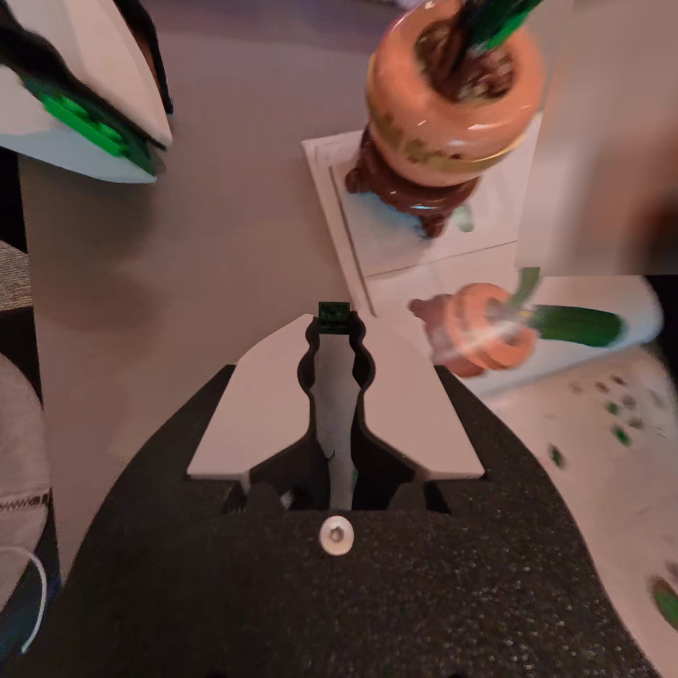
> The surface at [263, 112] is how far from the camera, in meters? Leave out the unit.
0.197
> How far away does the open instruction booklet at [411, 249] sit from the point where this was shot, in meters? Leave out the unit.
0.189
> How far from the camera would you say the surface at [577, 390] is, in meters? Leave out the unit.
0.177
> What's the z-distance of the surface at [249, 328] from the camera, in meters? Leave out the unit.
0.173
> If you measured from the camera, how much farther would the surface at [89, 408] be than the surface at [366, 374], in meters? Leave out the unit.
0.059
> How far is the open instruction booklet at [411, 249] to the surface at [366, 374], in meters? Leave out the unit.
0.121
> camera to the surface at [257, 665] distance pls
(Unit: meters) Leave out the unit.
0.037
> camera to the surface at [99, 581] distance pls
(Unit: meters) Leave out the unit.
0.047
